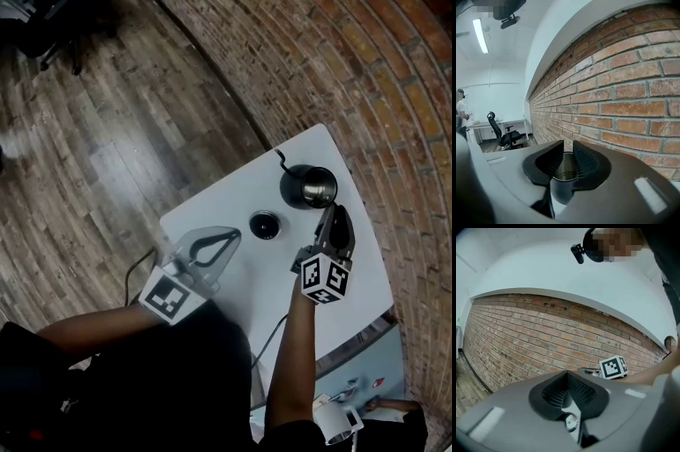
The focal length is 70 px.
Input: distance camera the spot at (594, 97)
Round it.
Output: 27 cm.
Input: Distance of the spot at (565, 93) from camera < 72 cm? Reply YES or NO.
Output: YES.
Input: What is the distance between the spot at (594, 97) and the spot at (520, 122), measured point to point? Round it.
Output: 251 cm.
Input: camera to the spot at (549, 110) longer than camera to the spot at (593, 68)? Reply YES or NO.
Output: YES.
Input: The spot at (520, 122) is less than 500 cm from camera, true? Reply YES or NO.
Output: YES.
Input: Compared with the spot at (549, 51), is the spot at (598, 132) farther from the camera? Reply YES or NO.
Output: NO.
